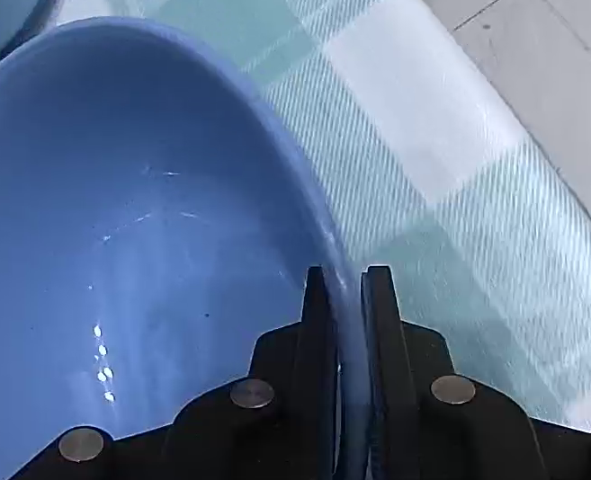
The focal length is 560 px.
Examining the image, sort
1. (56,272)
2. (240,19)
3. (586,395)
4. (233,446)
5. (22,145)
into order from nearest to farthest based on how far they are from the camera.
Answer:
1. (233,446)
2. (586,395)
3. (22,145)
4. (56,272)
5. (240,19)

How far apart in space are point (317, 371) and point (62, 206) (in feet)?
0.44

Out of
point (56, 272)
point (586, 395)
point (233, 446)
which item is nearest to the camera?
point (233, 446)

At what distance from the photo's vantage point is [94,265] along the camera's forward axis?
0.631 feet

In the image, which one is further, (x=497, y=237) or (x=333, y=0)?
(x=333, y=0)

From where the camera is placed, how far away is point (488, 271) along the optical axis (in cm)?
16.2

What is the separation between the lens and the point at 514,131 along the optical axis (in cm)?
16.2

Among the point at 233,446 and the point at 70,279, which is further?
the point at 70,279

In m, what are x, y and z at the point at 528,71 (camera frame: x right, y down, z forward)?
(0.271, -0.191, 0.580)

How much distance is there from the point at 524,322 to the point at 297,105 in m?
0.11

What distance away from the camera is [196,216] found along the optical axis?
17.6 cm

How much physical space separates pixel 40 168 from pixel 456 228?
0.456 ft

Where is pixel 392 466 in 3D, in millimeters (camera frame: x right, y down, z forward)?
(12, 31, 70)

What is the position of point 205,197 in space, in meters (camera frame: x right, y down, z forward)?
(-0.028, -0.013, 0.171)

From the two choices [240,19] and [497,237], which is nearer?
[497,237]

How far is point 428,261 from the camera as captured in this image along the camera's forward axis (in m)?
0.17

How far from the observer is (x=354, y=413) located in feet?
0.30

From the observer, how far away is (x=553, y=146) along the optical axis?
0.56 meters

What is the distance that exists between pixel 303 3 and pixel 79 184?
108mm

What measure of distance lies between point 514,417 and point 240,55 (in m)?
0.18

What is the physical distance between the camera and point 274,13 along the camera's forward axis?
0.20 metres

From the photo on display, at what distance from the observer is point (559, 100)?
1.846ft

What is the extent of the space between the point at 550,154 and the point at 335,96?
0.46 m
